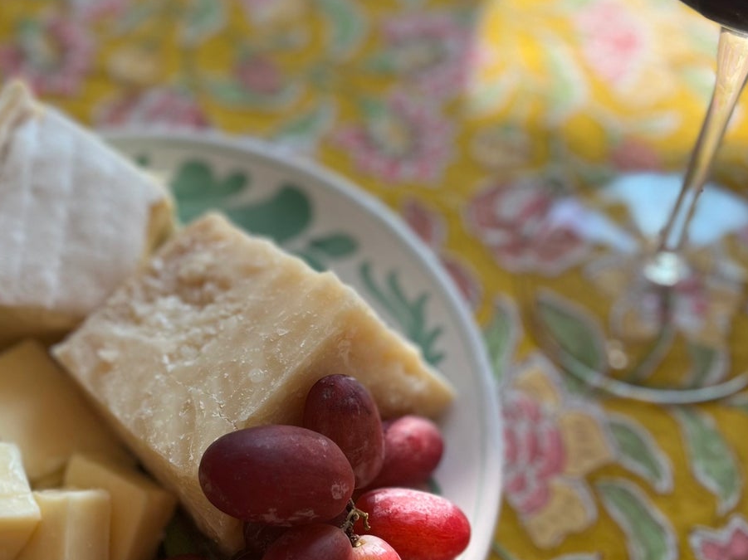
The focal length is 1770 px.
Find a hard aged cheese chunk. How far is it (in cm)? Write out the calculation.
Location: (230, 352)
Edge pixels: (66, 367), (403, 339)
Apparent span = sqrt((403 - 66)^2 + (367 - 339)^2) = 338 px
True span: about 8.1 cm
Depth = focal length * true span / apparent span = 1770 * 8.1 / 338 = 42.4 cm
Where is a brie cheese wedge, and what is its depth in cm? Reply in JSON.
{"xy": [31, 229], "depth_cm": 45.7}
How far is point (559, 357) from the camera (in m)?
0.500
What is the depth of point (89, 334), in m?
0.440
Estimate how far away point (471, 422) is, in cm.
43.9
